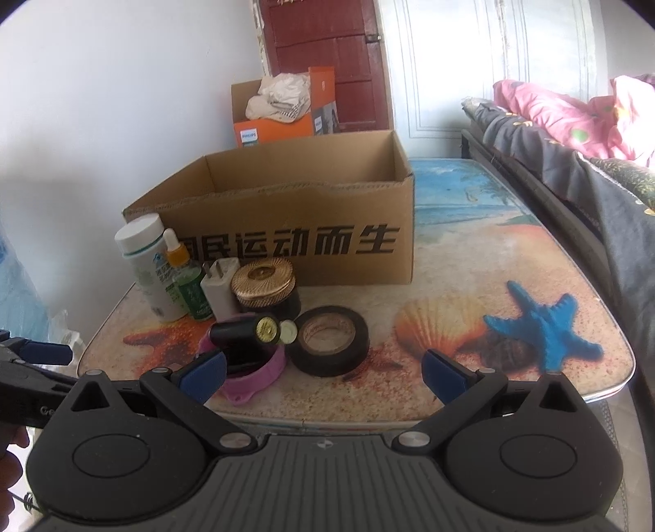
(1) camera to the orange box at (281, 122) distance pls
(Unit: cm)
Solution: Its depth is about 123.9 centimeters.
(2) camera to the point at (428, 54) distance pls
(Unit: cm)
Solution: Its depth is about 147.9 centimeters.
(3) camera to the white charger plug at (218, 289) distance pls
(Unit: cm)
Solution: Its depth is about 25.3 centimeters.
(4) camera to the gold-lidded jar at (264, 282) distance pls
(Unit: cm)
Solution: Its depth is about 24.9 centimeters.
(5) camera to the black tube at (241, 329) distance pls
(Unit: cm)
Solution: Its depth is about 20.8 centimeters.
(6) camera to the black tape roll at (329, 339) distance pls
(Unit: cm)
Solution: Its depth is about 24.5 centimeters.
